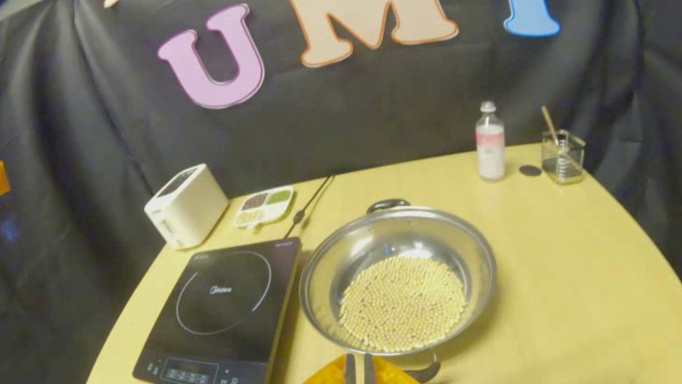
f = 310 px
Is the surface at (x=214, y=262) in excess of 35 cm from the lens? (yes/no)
yes
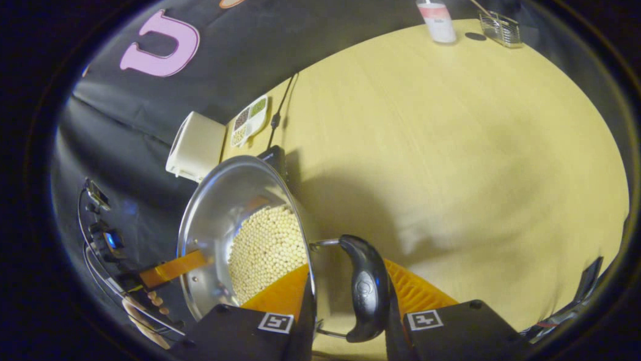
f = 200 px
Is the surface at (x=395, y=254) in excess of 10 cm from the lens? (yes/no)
yes
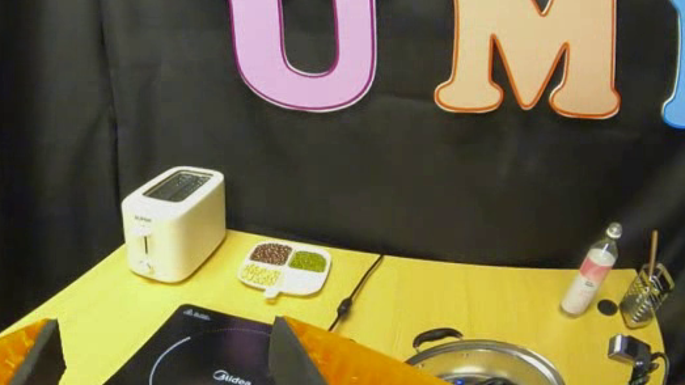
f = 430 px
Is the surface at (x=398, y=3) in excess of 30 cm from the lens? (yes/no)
yes
